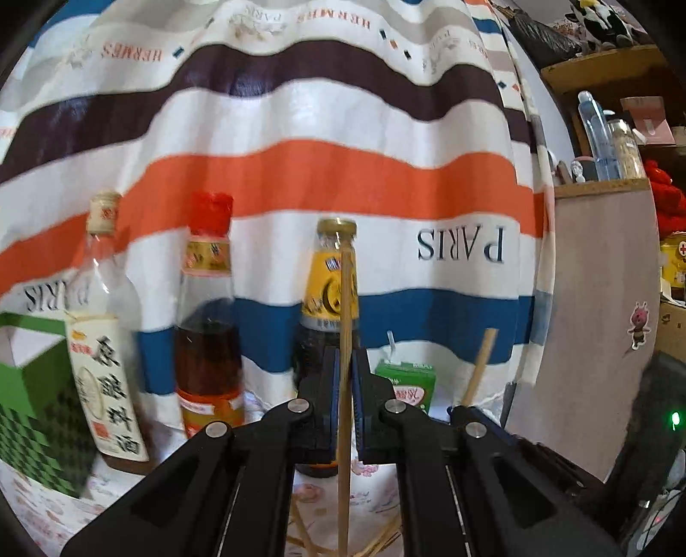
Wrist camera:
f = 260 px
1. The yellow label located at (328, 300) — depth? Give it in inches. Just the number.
8.0
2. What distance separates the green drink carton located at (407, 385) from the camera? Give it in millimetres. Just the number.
251
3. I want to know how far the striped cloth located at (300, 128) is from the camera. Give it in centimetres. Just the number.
19.6
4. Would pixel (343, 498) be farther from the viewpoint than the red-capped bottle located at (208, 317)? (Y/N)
N.
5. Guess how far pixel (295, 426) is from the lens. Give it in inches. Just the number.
2.7
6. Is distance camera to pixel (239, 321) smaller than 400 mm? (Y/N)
Y.
